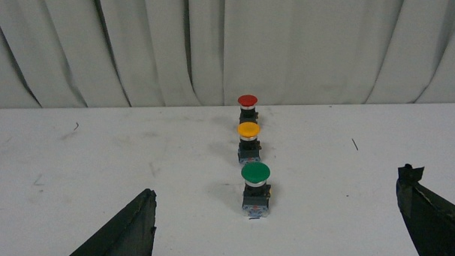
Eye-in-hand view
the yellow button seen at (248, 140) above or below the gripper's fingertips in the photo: Above.
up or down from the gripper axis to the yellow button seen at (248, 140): Down.
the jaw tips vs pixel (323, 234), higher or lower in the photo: Higher.
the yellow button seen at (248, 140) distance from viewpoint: 48.7 cm.
